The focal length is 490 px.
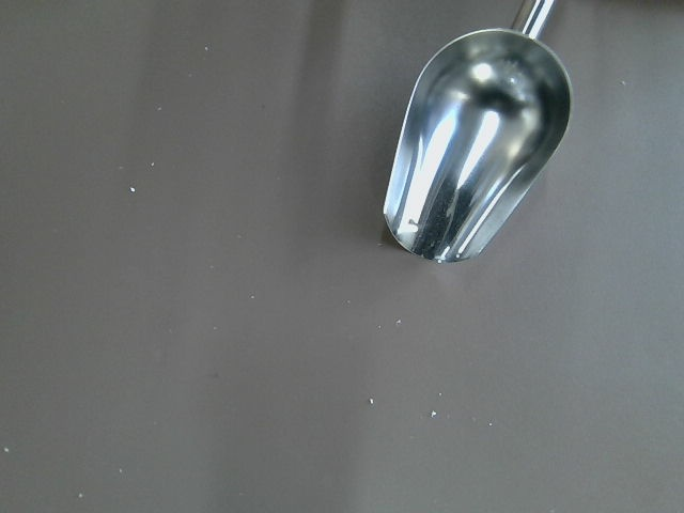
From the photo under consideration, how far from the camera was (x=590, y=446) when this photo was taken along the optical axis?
12.22 inches

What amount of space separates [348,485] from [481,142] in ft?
0.775

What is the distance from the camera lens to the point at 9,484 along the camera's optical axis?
0.335 meters

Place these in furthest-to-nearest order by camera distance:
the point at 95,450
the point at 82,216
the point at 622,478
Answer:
1. the point at 82,216
2. the point at 95,450
3. the point at 622,478

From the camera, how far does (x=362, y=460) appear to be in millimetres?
320

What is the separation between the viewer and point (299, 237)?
0.343 metres

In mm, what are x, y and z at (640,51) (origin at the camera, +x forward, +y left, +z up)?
(344, -208, 142)

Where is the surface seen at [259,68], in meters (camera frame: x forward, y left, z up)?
(0.364, 0.062, 0.137)

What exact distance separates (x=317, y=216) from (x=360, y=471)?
0.171m

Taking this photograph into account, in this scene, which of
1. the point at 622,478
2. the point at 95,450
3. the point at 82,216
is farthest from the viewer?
the point at 82,216

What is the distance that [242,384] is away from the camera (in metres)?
0.332

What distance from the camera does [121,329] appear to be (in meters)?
0.344

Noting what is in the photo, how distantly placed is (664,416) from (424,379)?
15.0cm

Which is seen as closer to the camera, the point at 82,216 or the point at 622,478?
the point at 622,478

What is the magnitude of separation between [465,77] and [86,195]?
27.8 centimetres

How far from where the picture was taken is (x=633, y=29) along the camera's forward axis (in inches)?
13.63

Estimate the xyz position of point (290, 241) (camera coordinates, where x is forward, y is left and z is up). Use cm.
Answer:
(34.4, 3.7, 1.0)

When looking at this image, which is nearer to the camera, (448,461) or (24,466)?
(448,461)

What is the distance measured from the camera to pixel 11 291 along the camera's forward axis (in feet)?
1.161

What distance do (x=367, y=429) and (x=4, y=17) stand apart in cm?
41.7

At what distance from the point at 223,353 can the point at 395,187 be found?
0.160m

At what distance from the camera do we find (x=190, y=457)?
32.8 cm
